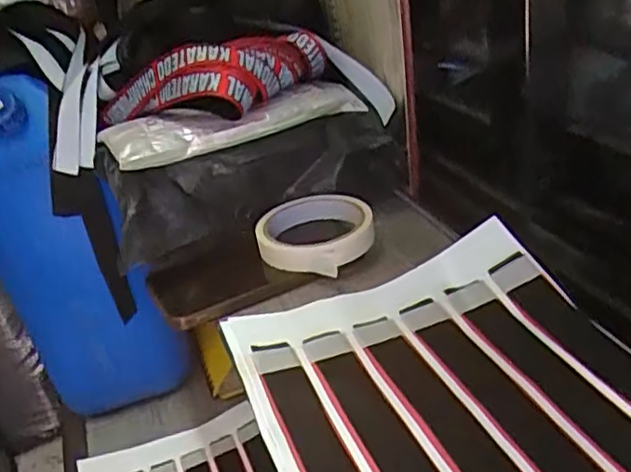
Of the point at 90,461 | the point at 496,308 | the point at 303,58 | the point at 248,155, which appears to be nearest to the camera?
the point at 496,308

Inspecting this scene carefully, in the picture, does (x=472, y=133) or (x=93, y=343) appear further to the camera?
(x=93, y=343)

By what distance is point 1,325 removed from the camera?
1.874 meters

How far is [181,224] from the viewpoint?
524 mm

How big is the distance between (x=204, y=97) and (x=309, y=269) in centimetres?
16.4

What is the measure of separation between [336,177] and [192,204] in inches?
4.96

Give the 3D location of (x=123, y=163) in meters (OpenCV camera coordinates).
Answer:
(-0.154, -0.058, 0.527)

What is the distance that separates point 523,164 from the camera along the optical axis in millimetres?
473

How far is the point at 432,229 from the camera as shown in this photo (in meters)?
0.540

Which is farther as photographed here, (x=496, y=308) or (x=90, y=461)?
(x=90, y=461)

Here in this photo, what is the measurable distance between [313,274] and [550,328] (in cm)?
17.4

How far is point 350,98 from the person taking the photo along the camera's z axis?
0.587 meters

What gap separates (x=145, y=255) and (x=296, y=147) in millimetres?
153

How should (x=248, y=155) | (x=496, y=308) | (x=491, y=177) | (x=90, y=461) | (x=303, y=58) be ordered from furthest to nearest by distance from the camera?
(x=90, y=461), (x=303, y=58), (x=248, y=155), (x=491, y=177), (x=496, y=308)

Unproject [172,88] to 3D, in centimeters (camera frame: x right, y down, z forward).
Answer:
(-11.5, -11.8, 52.7)

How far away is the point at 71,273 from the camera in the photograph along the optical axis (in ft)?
2.456

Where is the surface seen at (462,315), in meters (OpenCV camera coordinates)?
(0.098, 0.053, 0.440)

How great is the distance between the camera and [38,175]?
68.1 centimetres

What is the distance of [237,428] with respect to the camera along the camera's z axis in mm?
774

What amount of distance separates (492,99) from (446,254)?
0.124 meters

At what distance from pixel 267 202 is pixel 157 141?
0.349 feet

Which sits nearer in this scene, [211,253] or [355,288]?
[355,288]

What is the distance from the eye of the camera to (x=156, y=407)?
0.842m
